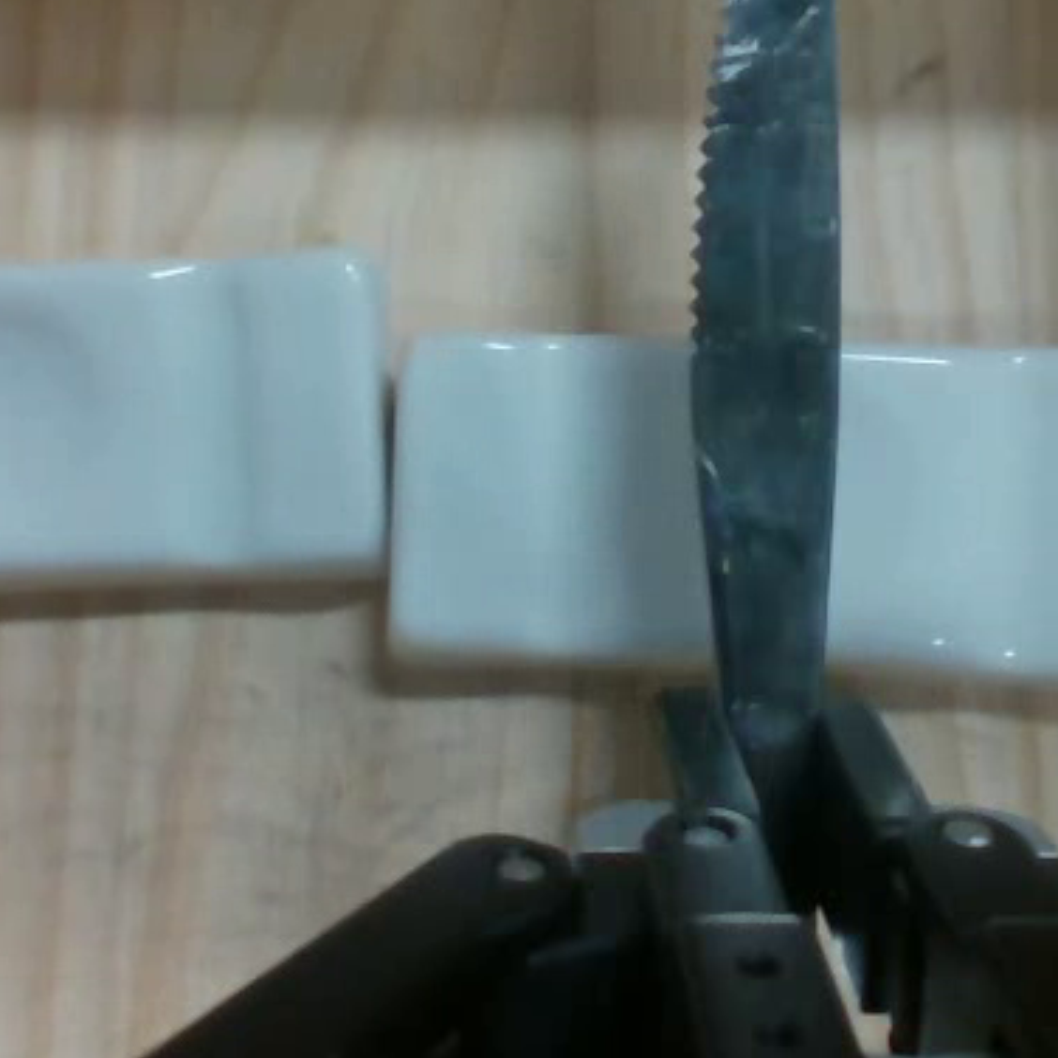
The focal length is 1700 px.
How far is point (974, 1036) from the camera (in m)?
0.118
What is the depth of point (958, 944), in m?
0.121
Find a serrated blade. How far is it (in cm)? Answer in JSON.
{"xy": [766, 279], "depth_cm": 17.4}
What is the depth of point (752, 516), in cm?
17.5
